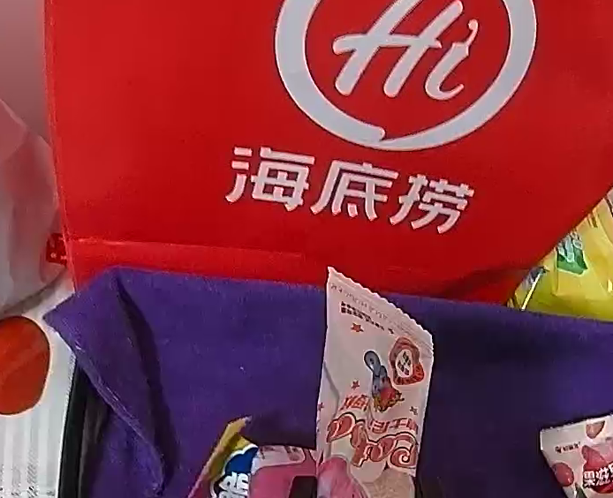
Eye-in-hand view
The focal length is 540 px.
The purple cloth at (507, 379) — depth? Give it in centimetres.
Approximately 26.7 centimeters.
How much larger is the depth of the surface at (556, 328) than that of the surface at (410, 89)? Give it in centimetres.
Approximately 9.3 centimeters.
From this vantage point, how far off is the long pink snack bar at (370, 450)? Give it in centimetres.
Approximately 10.7 centimeters.
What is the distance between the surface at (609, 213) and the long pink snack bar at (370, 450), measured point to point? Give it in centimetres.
Approximately 30.8 centimeters.
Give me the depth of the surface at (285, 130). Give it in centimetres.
Approximately 18.7 centimeters.
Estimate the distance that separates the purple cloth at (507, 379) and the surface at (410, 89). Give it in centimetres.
Approximately 16.8 centimeters.
